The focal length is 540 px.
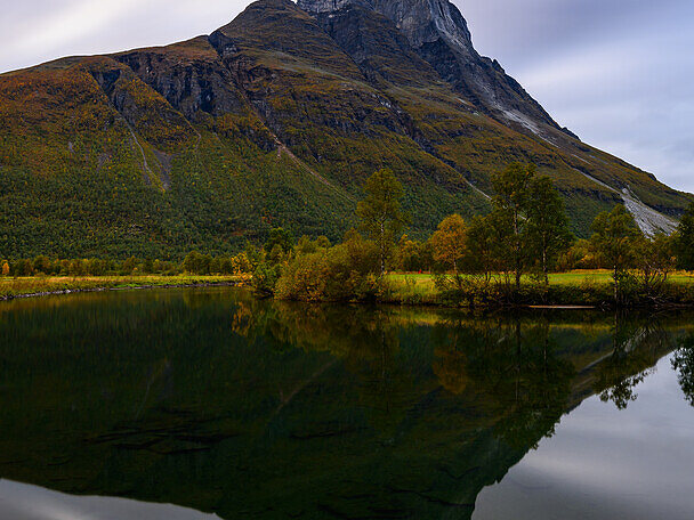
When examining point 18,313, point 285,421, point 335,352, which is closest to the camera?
point 285,421

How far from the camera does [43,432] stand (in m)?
16.1

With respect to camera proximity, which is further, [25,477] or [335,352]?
[335,352]

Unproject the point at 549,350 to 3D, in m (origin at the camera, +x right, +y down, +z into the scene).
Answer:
(11.98, 5.50, 32.39)

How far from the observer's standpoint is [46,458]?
13744 mm

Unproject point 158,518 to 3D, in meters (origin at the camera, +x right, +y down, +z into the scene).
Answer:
(-3.73, 5.13, 10.52)

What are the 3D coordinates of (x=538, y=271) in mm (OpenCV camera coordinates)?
(21445, 1573, 61652)

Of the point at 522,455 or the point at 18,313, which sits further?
the point at 18,313

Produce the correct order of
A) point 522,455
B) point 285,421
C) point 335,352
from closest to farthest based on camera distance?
point 522,455 < point 285,421 < point 335,352

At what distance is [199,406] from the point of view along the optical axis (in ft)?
63.8

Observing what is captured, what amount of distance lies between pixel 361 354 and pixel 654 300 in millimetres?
40611

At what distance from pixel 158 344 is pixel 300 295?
38.6 metres

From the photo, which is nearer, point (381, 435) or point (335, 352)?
point (381, 435)

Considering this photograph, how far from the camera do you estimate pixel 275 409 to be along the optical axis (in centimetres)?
1899

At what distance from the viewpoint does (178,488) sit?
1193 cm

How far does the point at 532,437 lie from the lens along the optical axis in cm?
1601

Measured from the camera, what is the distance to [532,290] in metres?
59.7

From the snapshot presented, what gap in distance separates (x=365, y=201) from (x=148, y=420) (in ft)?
180

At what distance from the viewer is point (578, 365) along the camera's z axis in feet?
90.7

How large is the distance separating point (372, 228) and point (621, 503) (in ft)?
193

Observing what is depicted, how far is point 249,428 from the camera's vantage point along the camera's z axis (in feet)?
54.7

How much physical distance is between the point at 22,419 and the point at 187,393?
19.1 feet

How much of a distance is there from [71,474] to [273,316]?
4292 centimetres
